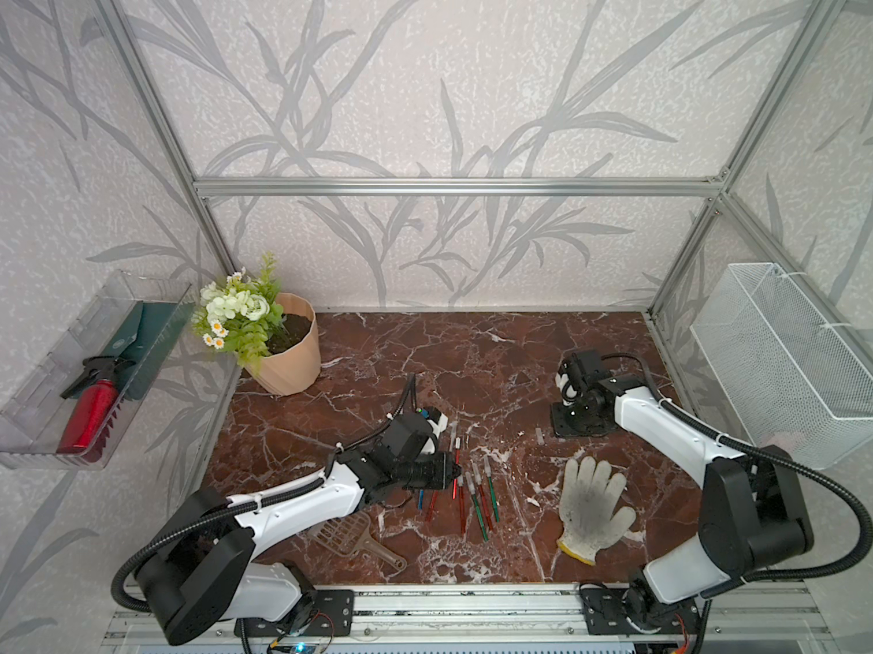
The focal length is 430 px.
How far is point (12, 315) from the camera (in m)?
0.573
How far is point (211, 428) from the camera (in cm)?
104.6
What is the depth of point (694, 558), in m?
0.548
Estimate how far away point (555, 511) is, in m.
0.869
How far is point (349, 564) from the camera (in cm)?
80.6
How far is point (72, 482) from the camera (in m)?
0.674
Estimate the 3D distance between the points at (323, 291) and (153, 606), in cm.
90.2
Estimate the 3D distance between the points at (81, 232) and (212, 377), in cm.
47.6
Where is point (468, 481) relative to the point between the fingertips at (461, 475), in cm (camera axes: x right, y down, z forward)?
1.9, 3.5, 7.9
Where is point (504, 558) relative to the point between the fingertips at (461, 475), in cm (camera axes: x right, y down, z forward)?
8.0, 15.4, -1.2
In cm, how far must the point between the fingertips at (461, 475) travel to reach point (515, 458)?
17.5
